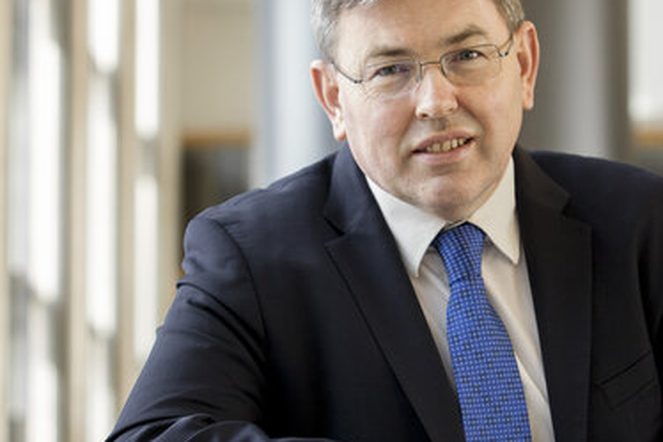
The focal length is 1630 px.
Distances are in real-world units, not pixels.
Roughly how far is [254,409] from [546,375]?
0.31 m

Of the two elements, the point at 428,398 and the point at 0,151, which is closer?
the point at 428,398

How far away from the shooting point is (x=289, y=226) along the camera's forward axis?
185cm

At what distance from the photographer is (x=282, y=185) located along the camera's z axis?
1955mm

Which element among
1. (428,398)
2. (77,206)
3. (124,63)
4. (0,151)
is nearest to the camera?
(428,398)

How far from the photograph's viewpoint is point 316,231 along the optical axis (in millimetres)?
1850

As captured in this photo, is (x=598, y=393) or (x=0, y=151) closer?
(x=598, y=393)

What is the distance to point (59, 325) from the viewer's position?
814 cm

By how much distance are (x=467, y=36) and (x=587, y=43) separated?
1870 mm

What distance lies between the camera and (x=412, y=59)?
5.88 feet

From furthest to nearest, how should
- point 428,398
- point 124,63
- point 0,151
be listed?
point 124,63
point 0,151
point 428,398

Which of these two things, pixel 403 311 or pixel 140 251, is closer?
pixel 403 311

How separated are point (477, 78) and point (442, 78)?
4 centimetres

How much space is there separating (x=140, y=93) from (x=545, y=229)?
9.11 metres

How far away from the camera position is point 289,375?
176 centimetres

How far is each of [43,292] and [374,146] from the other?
6.47 metres

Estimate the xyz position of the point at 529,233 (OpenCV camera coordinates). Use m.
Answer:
(0.23, 0.01, 1.85)

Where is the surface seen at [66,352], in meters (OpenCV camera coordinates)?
(-1.29, 0.64, 8.09)

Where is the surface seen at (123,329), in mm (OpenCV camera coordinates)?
(-1210, 632, 9611)

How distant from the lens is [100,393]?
32.1ft

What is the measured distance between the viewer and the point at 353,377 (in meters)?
1.73

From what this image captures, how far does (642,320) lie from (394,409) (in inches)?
11.8

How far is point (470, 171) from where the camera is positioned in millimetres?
1814
